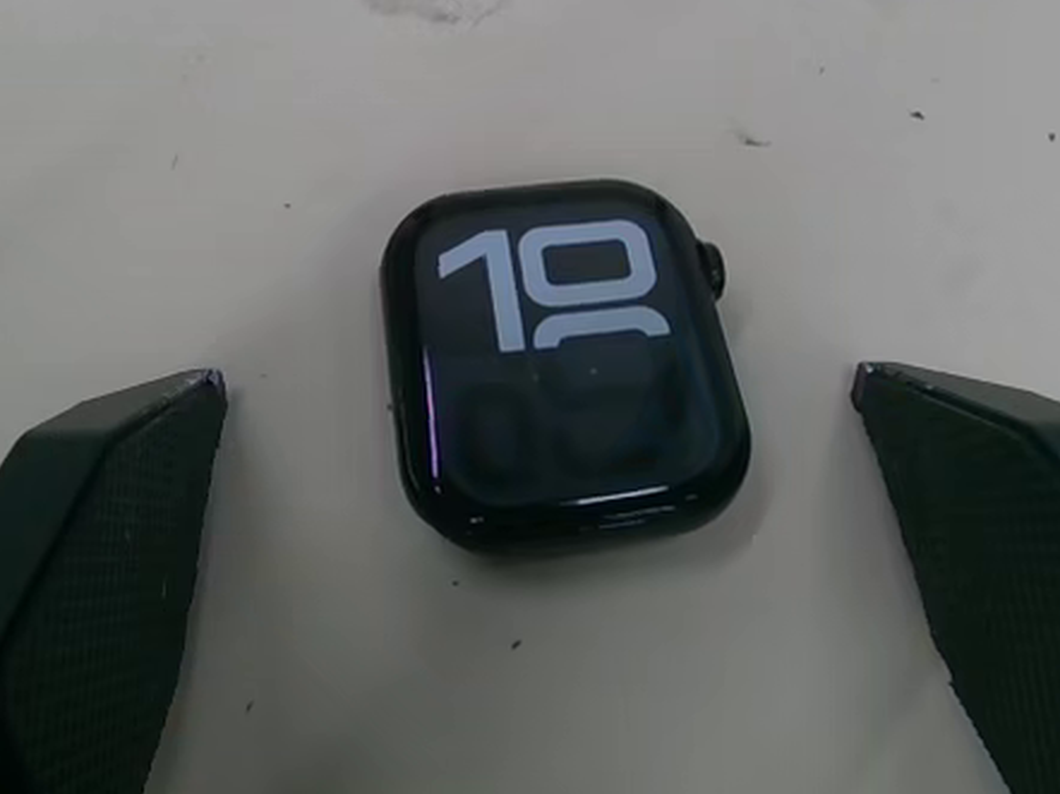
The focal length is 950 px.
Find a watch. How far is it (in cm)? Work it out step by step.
Pixel: (559, 370)
Edge pixels: (539, 185), (586, 540)
Size in pixels = √((586 − 539)² + (540 − 185)²) = 358 px
True size ≈ 3.7 cm
Distance from the camera = focal length × true size / size in pixels = 950 × 3.7 / 358 = 9.8 cm
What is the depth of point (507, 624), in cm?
9.1
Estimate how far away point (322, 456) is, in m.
0.099
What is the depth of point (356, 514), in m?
0.096
